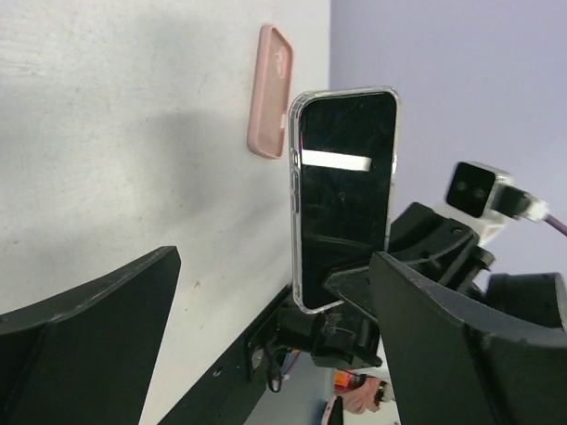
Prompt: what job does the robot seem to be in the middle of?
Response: it looks like a phone is being put into or handled with a phone case.

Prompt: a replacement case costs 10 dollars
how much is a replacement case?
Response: 10 dollars

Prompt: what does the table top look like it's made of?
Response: light-coloured wood

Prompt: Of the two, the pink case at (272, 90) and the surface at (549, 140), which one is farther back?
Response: The surface at (549, 140)

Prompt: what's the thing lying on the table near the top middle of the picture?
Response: it looks like a pink phone case.

